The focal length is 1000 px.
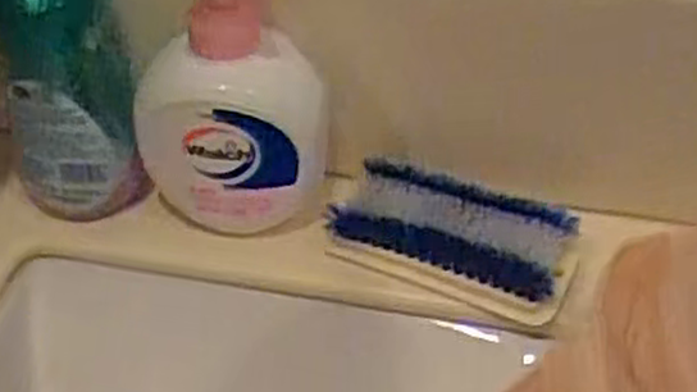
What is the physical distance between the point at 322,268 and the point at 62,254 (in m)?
0.159

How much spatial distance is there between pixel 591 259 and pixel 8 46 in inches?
12.93

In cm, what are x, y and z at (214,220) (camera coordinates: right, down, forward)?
(-7.8, 1.5, 58.1)

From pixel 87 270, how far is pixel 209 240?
0.251 ft

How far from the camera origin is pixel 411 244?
0.554 m

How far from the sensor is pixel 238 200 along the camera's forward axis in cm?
55.7

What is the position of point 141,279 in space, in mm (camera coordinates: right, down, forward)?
(-123, 50, 586)

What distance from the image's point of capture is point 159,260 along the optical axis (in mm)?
578

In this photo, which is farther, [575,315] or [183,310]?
[183,310]

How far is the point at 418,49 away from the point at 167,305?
21.0cm

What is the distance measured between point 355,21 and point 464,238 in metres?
0.132

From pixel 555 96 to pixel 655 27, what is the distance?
66 millimetres

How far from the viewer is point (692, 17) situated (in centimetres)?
51.5

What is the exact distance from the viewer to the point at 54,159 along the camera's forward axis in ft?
1.844

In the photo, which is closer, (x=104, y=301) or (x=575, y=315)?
(x=575, y=315)

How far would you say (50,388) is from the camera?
0.611 metres

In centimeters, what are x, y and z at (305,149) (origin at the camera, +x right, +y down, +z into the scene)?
(-2.3, -2.5, 53.8)

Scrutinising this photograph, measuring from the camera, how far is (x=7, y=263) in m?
0.585

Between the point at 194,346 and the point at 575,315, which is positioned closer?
the point at 575,315

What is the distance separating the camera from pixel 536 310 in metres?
0.536

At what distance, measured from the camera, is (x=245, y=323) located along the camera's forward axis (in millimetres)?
592
